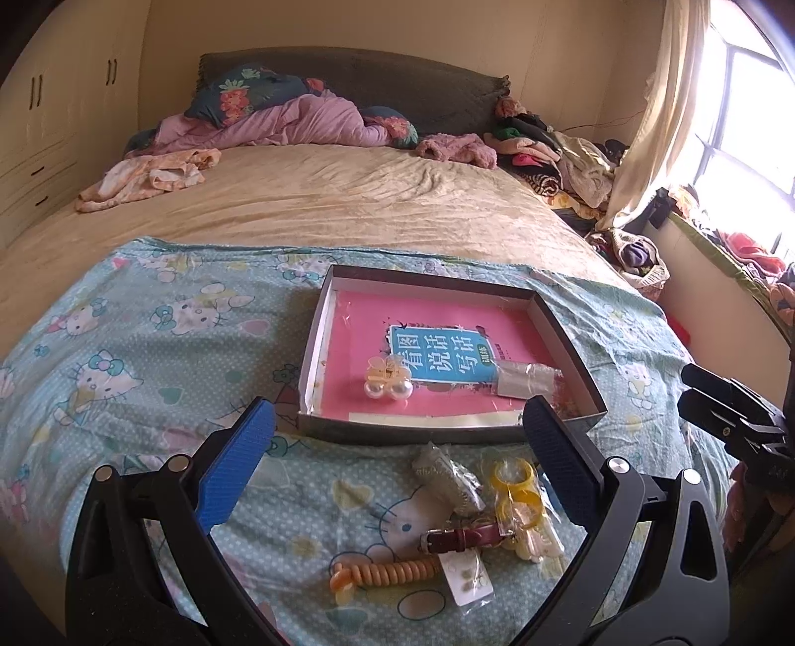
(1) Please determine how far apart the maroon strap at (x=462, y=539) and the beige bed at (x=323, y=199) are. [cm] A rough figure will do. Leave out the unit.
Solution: 68
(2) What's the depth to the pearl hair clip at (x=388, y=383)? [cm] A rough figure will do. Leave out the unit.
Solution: 27
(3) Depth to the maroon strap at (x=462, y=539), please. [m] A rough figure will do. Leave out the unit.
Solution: 0.15
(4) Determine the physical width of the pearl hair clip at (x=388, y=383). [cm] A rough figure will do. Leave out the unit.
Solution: 4
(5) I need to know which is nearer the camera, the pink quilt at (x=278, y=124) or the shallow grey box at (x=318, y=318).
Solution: shallow grey box
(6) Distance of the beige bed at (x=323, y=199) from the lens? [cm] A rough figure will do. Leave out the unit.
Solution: 66
